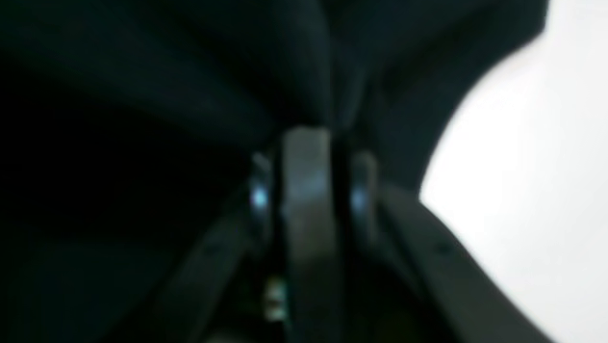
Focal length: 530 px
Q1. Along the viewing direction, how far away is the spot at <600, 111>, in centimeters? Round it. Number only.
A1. 22

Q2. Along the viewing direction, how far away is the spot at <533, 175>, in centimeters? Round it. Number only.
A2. 21

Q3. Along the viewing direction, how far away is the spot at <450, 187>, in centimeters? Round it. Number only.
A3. 20

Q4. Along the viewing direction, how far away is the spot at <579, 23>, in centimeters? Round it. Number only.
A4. 21

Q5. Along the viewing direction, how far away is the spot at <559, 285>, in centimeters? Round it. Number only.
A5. 22

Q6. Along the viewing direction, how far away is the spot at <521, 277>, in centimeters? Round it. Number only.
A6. 22

